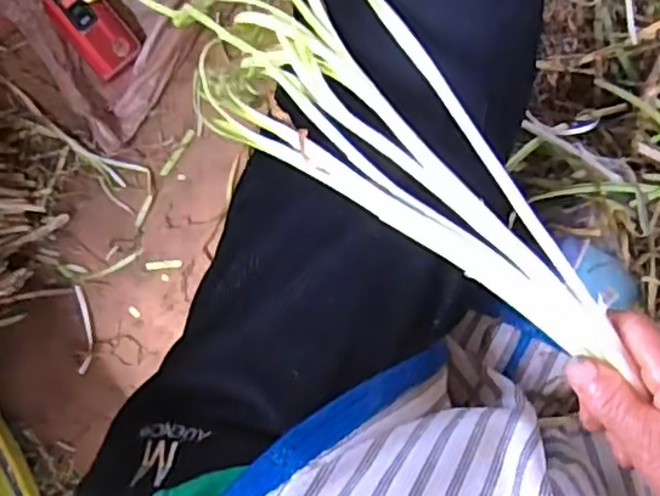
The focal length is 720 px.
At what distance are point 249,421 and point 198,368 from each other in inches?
1.66

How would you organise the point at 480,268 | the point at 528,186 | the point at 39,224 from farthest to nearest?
the point at 39,224
the point at 528,186
the point at 480,268

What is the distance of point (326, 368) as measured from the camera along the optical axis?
0.36 m

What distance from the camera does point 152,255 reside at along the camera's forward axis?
76.4 cm

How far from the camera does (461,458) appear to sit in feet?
1.10

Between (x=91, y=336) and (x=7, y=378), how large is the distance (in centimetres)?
9.7

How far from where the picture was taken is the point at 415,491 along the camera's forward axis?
317 millimetres

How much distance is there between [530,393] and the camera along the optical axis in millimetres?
457

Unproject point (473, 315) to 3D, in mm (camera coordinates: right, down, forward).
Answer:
(95, 45, 472)

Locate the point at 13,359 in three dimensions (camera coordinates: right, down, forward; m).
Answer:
(-0.333, 0.118, 0.761)

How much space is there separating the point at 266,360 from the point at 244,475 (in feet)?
0.19

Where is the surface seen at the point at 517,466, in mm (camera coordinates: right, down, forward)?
(88, 103, 334)

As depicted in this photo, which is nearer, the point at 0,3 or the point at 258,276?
the point at 258,276

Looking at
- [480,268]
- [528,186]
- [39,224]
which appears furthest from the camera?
[39,224]

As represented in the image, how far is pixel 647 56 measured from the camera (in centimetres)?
59.8

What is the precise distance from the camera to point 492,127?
41.0cm

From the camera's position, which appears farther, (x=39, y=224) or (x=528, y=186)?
(x=39, y=224)

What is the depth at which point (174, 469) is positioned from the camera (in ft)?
1.14

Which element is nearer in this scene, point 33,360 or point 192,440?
point 192,440

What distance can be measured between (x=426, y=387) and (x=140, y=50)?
0.51 metres

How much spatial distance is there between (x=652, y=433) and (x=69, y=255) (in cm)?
61.3

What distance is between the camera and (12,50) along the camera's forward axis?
763 mm

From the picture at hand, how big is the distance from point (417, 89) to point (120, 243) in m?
0.49
